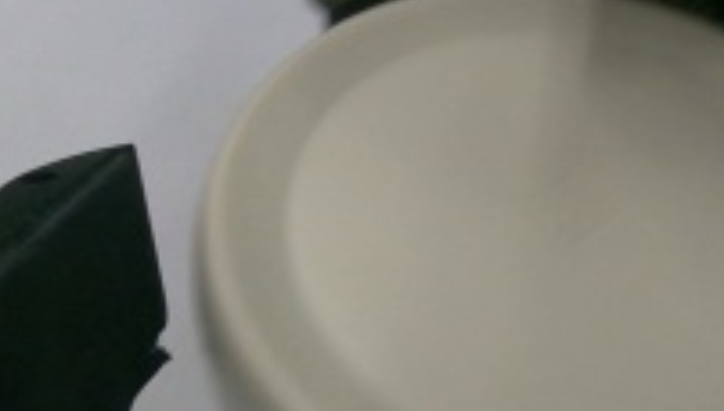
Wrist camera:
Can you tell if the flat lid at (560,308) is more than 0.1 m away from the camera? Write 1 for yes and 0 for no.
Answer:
0
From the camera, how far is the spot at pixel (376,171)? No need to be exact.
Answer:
0.09 m
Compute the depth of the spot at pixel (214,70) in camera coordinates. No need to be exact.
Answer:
0.33 m
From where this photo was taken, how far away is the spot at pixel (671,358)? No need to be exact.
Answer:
0.07 m
